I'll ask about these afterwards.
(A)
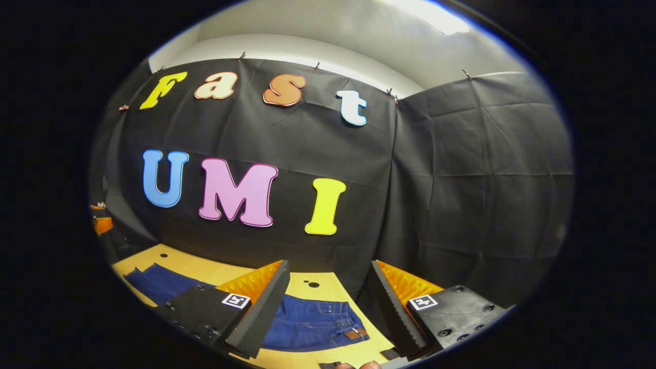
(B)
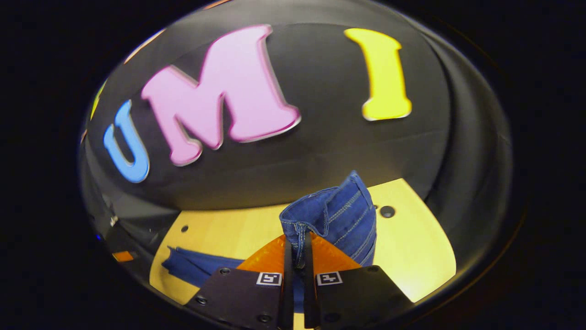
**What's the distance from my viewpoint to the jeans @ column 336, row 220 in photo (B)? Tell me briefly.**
Close to 5.9 in.

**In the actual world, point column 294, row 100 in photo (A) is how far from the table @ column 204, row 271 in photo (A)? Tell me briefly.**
Around 42.8 in, point to point.

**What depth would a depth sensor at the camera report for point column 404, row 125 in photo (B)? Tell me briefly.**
About 12.8 in.

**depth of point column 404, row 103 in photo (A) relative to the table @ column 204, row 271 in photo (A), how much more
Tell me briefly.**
About 13.2 in further away.

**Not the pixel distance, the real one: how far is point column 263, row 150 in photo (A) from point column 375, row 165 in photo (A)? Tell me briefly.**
Approximately 22.6 in.

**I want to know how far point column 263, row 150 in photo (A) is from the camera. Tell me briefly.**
Somewhere near 25.7 in.

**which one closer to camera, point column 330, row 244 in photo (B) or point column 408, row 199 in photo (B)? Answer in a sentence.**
The closer one is point column 330, row 244 in photo (B).

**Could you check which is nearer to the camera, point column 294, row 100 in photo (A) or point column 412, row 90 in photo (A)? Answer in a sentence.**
Point column 294, row 100 in photo (A) is in front.

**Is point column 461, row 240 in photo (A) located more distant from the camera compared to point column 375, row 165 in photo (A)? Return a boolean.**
false

